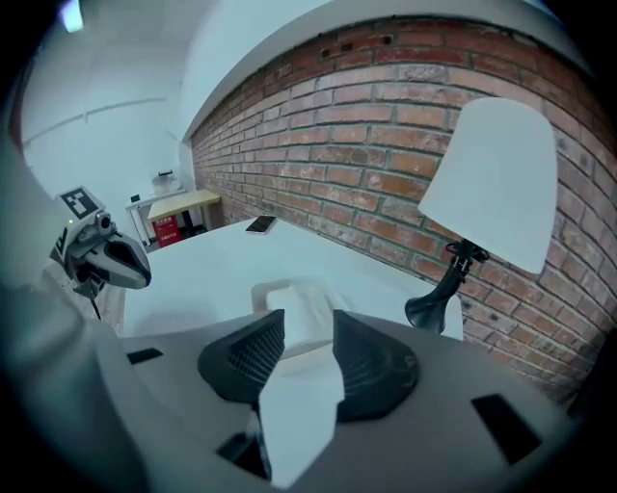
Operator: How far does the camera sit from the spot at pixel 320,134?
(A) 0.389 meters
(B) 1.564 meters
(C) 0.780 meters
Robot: A
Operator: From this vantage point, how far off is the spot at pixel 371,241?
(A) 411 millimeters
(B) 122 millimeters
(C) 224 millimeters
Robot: A
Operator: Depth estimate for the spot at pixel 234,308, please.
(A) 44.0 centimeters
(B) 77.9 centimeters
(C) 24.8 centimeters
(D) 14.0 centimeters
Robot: C
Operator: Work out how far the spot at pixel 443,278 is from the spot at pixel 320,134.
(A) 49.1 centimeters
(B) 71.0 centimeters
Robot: A
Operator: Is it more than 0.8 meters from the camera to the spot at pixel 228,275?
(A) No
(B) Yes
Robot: A
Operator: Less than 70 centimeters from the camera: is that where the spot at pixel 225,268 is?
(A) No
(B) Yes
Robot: B
